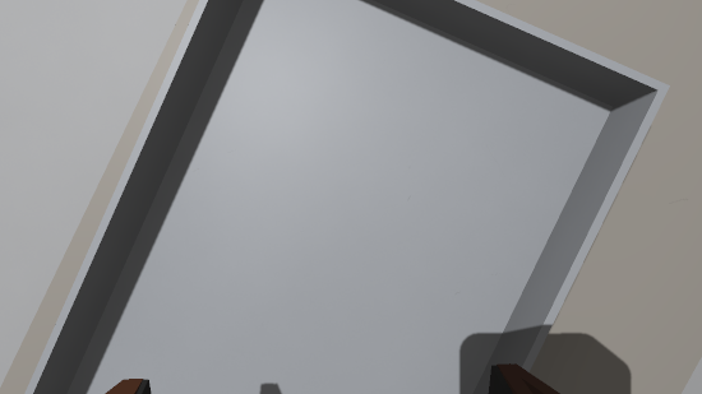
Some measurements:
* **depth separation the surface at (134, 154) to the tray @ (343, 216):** 0.027 metres.
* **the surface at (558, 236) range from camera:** 0.183 metres.
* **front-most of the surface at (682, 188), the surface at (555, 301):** The surface at (555, 301).
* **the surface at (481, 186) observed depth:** 0.192 metres.
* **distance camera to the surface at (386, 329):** 0.192 metres.
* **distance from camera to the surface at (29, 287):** 0.200 metres.
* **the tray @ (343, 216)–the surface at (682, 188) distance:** 0.129 metres.
